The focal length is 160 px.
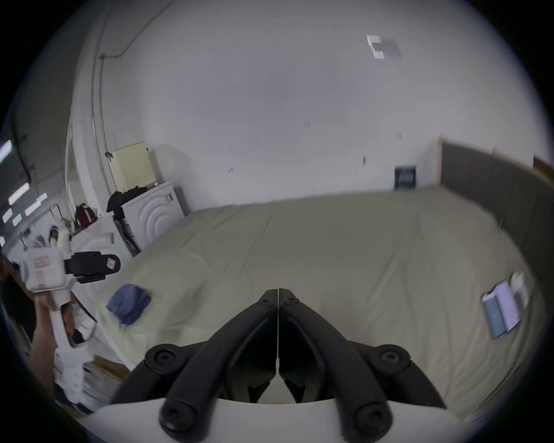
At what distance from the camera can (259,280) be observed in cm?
47.8

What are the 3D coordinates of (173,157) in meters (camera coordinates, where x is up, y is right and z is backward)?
(0.580, -0.938, -1.226)

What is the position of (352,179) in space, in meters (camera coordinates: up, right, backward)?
(0.286, 0.507, -1.010)

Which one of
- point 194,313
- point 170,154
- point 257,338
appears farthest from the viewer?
point 170,154

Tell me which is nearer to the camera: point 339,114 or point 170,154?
point 339,114

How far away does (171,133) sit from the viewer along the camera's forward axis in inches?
44.18

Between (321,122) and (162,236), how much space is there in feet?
4.260

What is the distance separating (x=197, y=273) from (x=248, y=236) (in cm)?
28.2

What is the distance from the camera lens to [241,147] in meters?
1.081

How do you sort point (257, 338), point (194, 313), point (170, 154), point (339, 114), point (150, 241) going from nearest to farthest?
1. point (257, 338)
2. point (194, 313)
3. point (339, 114)
4. point (150, 241)
5. point (170, 154)

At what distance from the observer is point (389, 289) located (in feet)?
1.107

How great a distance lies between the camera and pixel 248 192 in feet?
4.024

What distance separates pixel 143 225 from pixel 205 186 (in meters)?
0.614

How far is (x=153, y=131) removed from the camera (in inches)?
44.73

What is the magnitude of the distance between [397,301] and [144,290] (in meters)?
0.860

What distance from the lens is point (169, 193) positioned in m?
1.292

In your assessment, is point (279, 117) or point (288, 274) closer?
point (288, 274)

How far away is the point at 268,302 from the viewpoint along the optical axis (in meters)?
0.092

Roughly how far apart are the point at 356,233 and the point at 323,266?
8.68 inches

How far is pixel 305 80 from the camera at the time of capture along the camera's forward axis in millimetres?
774

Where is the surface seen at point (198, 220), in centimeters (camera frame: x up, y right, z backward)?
(1.1, -55.3, -107.7)

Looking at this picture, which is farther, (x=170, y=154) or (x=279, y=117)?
(x=170, y=154)

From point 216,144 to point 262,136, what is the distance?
37.0 cm
